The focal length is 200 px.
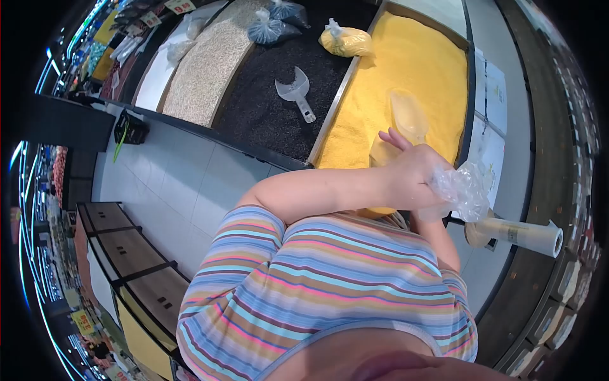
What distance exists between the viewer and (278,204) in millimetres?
273

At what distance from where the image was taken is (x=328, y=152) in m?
0.523

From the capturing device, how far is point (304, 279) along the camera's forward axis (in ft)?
0.593

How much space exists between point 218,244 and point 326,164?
1.269 feet

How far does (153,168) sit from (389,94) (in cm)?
226.5

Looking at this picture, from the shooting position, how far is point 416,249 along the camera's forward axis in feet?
0.785

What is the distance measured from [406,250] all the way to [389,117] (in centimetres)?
41.1

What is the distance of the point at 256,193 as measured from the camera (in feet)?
0.960

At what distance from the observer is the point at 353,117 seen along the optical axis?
1.632 feet

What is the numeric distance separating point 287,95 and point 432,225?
484 millimetres

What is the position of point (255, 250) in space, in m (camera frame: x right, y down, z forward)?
(-0.062, 0.063, 0.220)

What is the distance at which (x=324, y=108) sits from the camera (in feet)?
1.720

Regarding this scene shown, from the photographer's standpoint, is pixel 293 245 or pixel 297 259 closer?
pixel 297 259

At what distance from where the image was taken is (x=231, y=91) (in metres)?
0.560

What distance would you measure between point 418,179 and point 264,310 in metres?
0.194

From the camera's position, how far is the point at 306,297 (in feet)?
0.545

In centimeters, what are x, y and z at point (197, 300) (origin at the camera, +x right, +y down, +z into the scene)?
(-10.8, 10.0, 14.8)

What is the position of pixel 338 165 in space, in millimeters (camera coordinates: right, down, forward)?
(82, -86, 522)

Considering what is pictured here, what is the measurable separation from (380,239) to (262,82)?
58.6cm
